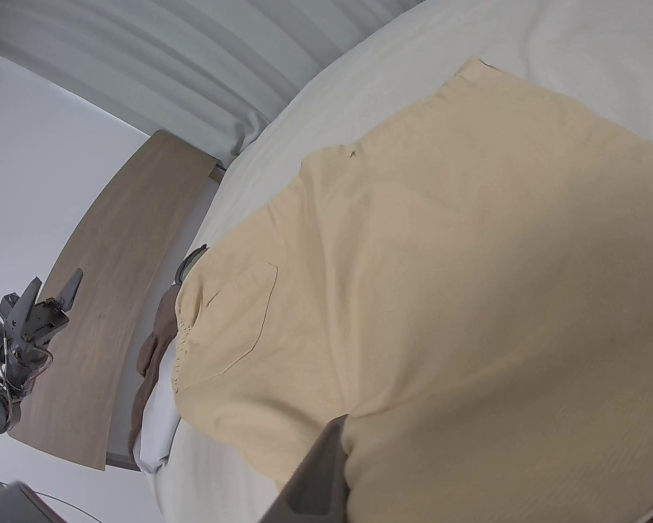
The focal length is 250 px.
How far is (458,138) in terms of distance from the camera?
5.96 inches

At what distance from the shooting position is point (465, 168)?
0.440 ft

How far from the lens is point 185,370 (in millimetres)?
271

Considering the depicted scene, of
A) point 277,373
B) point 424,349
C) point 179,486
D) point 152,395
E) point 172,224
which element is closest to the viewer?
point 424,349

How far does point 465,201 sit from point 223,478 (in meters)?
0.306

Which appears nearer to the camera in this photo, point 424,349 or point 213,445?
point 424,349

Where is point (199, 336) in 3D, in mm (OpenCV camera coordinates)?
(-168, 93, 299)

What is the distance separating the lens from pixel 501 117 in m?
0.134

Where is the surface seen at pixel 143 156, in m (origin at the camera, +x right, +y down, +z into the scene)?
(-0.909, -0.530, 1.044)

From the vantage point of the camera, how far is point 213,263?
0.909 ft

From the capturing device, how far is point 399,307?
114 mm

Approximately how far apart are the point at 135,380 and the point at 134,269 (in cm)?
42.0

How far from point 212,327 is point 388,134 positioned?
28.2 cm

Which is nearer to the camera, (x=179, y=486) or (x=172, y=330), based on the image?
(x=179, y=486)

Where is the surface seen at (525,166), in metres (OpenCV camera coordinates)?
(0.107, -0.056, 0.107)

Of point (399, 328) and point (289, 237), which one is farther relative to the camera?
point (289, 237)

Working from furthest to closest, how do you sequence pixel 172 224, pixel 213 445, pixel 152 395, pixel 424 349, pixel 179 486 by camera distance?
1. pixel 172 224
2. pixel 152 395
3. pixel 179 486
4. pixel 213 445
5. pixel 424 349

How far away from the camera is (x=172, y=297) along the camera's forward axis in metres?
0.516

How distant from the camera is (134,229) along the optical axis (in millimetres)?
914

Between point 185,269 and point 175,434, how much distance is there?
0.342 meters

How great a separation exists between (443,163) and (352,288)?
0.102 meters

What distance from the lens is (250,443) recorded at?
13.4cm

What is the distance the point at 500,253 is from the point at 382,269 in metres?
0.060
